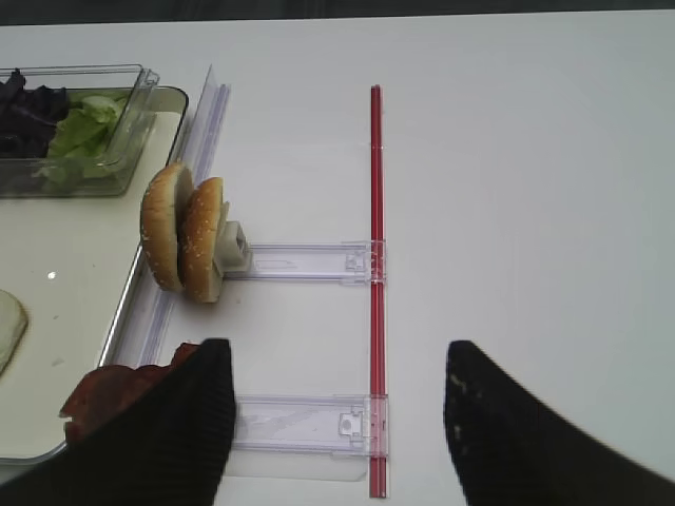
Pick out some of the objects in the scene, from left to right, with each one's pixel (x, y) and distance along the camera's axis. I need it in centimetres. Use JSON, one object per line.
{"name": "bread slice", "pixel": [14, 319], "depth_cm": 37.9}
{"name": "dark purple lettuce", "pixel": [29, 119], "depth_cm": 49.5}
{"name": "white tray", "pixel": [69, 261], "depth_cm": 42.6}
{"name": "green lettuce", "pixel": [87, 131], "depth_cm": 46.9}
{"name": "brown meat piece", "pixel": [103, 393], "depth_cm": 29.7}
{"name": "clear plastic container", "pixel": [110, 172], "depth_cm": 44.4}
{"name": "bread slice", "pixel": [166, 199], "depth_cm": 33.9}
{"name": "bread slice", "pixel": [206, 209], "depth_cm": 34.8}
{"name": "red rod", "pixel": [378, 465], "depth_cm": 32.0}

